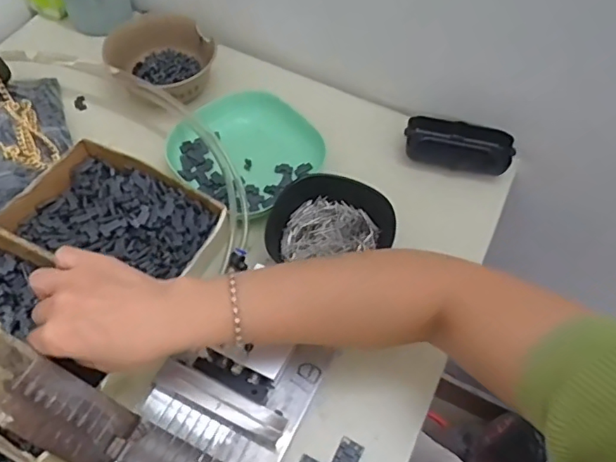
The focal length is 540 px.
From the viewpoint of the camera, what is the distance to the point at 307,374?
0.441m

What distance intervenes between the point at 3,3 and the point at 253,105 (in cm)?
32.2

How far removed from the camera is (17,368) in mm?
369

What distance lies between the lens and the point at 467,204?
1.823ft

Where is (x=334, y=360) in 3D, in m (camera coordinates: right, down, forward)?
(0.022, 0.106, 0.445)

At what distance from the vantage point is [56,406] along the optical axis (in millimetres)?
376

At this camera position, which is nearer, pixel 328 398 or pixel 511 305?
pixel 511 305

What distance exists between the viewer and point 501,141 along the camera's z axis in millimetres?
539

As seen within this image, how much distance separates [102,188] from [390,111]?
30.3 cm

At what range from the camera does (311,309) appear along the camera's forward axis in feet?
1.284

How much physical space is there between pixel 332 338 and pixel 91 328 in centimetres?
16.3

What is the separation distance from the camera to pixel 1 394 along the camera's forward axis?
36.3 centimetres

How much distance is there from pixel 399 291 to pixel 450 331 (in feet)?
0.141

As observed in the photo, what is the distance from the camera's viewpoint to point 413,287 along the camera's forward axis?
373 mm

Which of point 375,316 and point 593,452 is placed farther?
point 375,316

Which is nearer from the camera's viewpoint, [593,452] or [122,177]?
[593,452]

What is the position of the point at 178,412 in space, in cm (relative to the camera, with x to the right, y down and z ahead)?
(-9.9, 13.9, 41.8)

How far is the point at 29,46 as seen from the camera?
0.640 meters

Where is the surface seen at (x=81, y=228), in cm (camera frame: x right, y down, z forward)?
(-20.0, -0.2, 48.6)

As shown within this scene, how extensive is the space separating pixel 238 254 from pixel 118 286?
0.122 m

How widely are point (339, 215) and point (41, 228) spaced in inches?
10.53

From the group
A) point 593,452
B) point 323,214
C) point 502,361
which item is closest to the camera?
point 593,452

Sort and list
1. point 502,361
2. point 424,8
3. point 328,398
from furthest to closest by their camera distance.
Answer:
point 328,398, point 424,8, point 502,361
